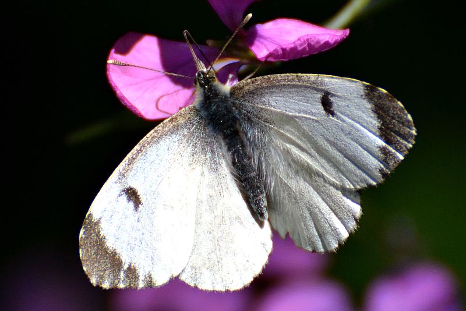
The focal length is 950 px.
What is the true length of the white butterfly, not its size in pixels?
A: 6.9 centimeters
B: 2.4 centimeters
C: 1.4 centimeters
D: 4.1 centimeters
D
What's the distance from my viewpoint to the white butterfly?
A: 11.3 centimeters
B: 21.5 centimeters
A
